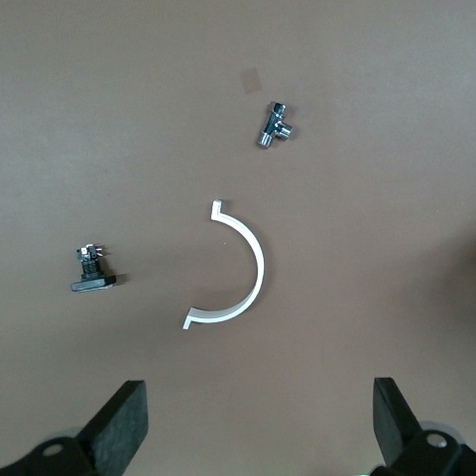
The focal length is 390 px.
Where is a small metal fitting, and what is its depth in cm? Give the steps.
Location: (276, 128)
Opposite edges: (266, 123), (291, 133)
Size in pixels = √((291 - 266)² + (133 - 123)²) = 27 px
Physical size ≈ 3.6 cm
Distance = focal length · physical size / size in pixels = 390 · 3.6 / 27 = 52.0 cm
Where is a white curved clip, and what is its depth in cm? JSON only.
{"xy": [196, 314], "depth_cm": 56.3}
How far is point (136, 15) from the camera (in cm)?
49.3
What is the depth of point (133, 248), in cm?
55.5
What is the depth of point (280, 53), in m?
0.504
